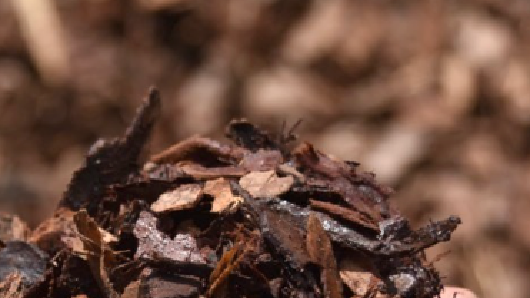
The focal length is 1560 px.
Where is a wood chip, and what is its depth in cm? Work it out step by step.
Location: (266, 184)
Opposite edges: (239, 183), (292, 184)
Span in the image = sqrt((292 - 239)^2 + (184 - 183)^2) = 53 px
Actual span: about 1.7 cm
Distance from the camera = focal length * actual span / span in the image = 1560 * 1.7 / 53 = 50.0 cm
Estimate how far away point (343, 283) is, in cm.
49.0
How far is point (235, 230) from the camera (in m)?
0.493
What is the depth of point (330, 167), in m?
0.529
